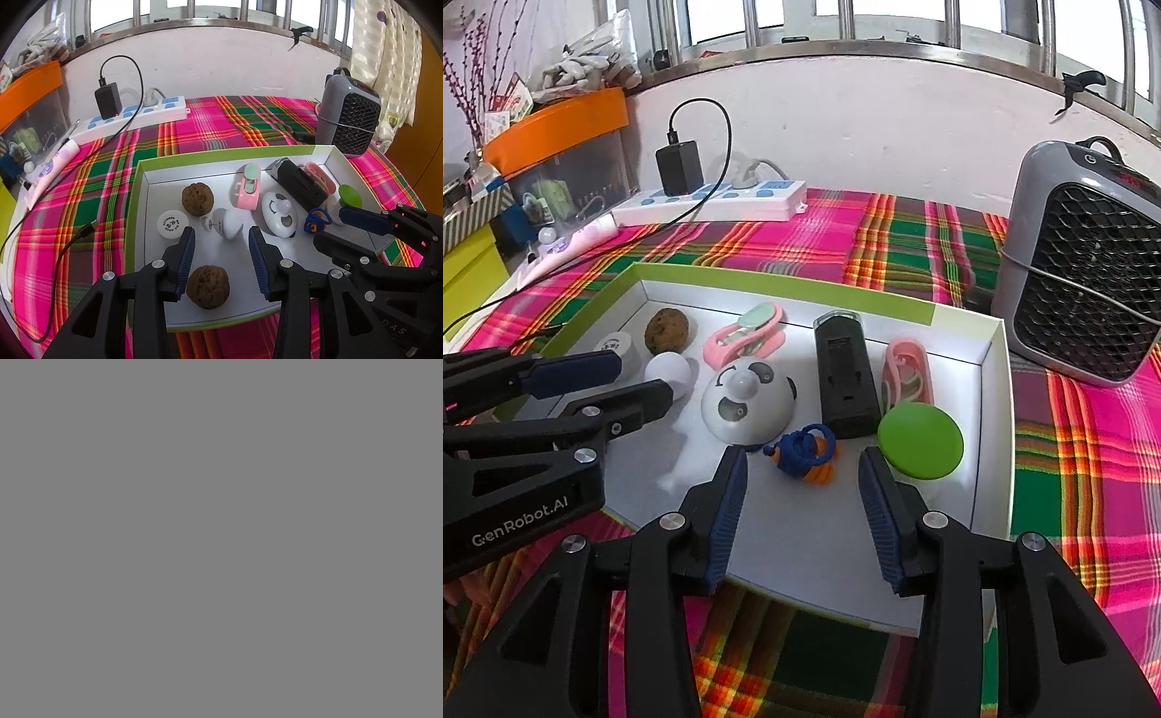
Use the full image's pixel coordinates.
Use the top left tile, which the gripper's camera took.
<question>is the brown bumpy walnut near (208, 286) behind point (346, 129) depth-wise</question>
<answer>no</answer>
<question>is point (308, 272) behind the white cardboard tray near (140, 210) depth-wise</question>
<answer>no</answer>
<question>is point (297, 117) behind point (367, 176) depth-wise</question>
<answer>yes</answer>
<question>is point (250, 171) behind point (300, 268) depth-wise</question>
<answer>yes</answer>
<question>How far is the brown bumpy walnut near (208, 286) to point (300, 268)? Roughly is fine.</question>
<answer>56 mm</answer>
